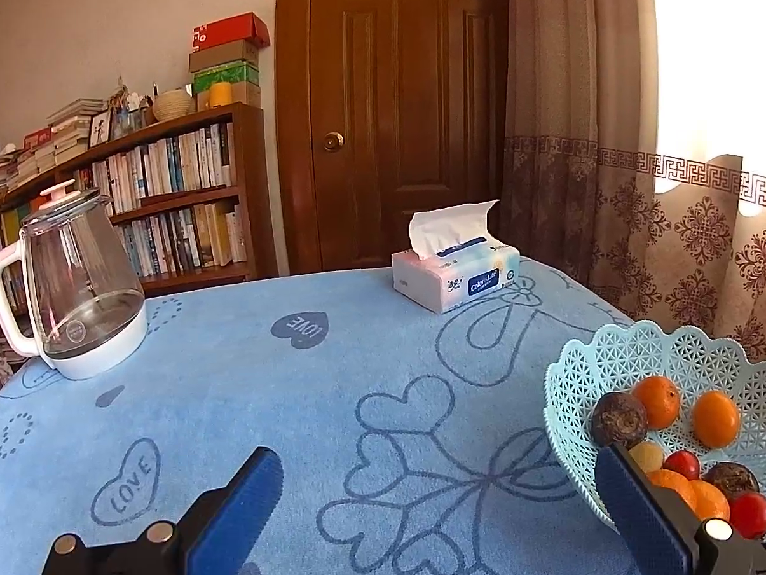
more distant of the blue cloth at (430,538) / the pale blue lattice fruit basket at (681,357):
The pale blue lattice fruit basket
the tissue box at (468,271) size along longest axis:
15.1 cm
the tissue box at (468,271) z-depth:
41.7 cm
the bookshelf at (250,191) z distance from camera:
104.9 cm
